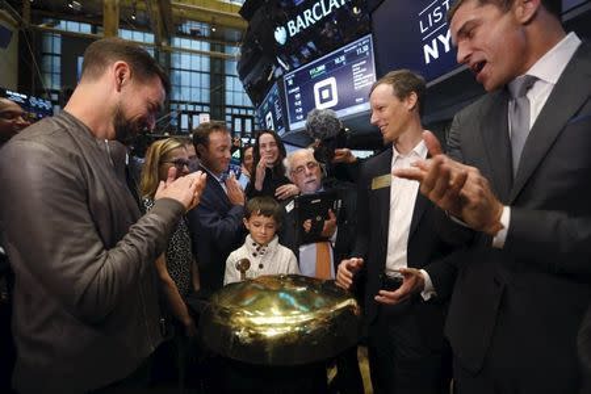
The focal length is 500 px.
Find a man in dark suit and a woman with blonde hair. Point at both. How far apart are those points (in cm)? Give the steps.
Man in dark suit: at (216, 206), depth ≈ 256.5 cm
Woman with blonde hair: at (179, 240), depth ≈ 226.3 cm
Gap across the image ≈ 19.0 cm
Depth gap = 256.5 − 226.3 = 30.2 cm
Straight-line distance = √(gap across the image² + depth gap²) = √(19.0² + 30.2²) = 35.7 cm
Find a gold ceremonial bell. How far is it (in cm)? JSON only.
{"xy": [280, 321], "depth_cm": 149.2}
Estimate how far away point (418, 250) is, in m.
1.85
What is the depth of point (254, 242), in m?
2.38
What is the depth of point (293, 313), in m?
1.52
